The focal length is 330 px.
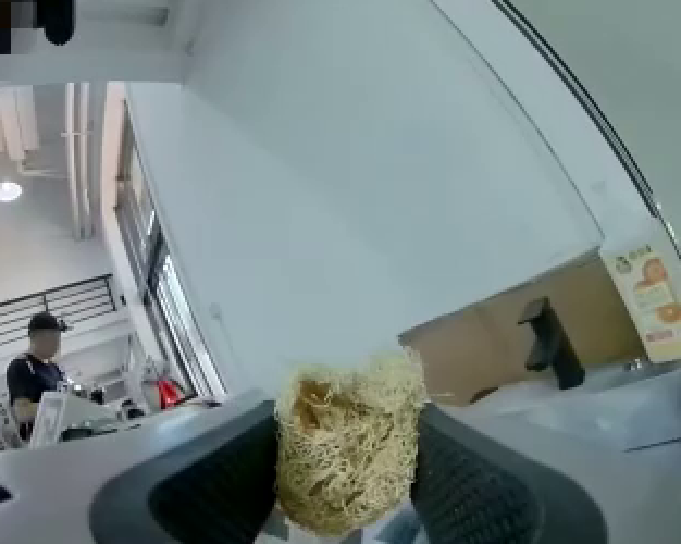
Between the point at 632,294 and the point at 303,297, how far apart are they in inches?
41.48

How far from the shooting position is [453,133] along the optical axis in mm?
690

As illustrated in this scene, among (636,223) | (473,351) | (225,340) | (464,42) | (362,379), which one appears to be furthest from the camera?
(225,340)

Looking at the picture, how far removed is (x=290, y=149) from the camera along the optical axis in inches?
44.12

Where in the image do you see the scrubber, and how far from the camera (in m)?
(349, 431), 0.101 m

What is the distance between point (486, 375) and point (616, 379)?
0.333 meters

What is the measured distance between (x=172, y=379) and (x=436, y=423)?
16.531ft

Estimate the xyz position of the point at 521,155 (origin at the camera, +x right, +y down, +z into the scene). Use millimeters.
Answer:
(372, -238, 594)

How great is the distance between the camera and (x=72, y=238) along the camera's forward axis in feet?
18.406

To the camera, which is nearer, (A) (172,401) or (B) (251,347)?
(B) (251,347)

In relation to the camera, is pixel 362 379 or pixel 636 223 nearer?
pixel 362 379

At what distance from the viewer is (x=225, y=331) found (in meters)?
1.974

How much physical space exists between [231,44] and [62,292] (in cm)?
632.5

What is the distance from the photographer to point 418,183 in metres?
0.789

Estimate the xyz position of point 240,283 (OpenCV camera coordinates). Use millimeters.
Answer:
(-511, 64, 1643)

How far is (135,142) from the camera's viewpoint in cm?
265.3

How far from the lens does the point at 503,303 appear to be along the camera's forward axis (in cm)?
67.4

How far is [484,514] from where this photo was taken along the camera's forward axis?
7.0 centimetres
